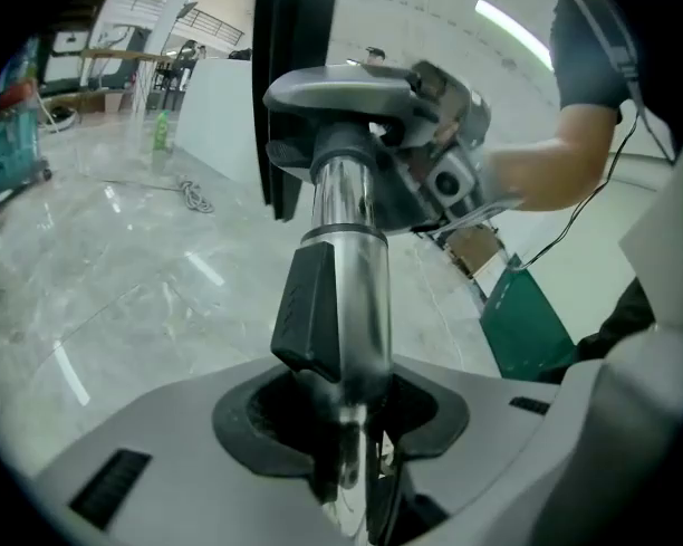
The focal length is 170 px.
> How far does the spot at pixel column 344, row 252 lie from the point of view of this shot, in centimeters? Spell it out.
eight centimetres
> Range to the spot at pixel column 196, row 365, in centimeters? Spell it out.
twenty-one centimetres
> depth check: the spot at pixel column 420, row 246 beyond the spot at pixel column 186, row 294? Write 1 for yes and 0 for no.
1
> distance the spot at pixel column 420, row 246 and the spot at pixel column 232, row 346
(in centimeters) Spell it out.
one hundred eighty-four centimetres
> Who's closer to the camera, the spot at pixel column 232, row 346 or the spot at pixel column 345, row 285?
the spot at pixel column 345, row 285
